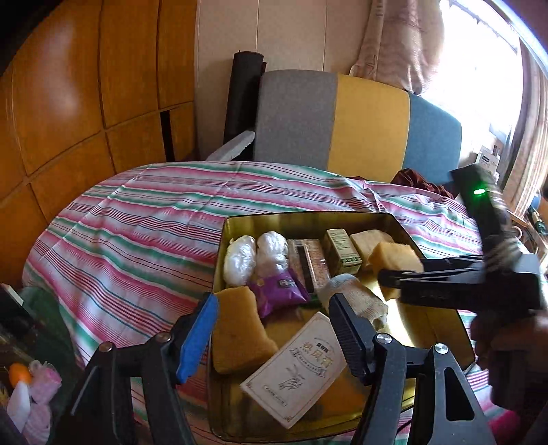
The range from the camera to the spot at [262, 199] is 17 in.
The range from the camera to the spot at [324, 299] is 9 in.
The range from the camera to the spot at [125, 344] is 7 in.
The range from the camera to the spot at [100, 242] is 12 in.
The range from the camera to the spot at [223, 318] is 7 in.
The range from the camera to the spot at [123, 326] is 8 in.
